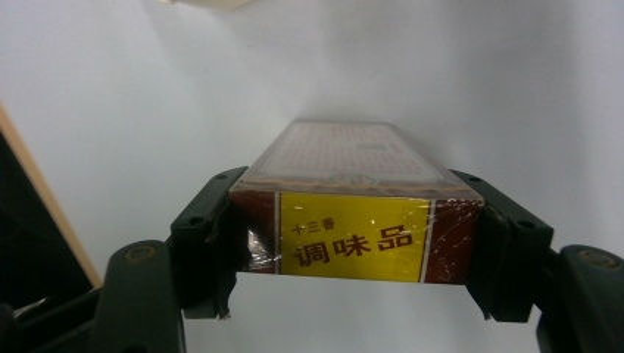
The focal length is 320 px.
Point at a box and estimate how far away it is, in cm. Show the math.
Location: (356, 209)
Edges: (230, 193), (481, 207)
Size in the image = √((481 - 230)² + (207 - 193)²) = 251 px
Actual size ≈ 5.9 cm
Depth = focal length · actual size / size in the image = 320 · 5.9 / 251 = 7.5 cm
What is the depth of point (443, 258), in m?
0.077
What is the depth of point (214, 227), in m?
0.071
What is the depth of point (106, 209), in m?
0.224
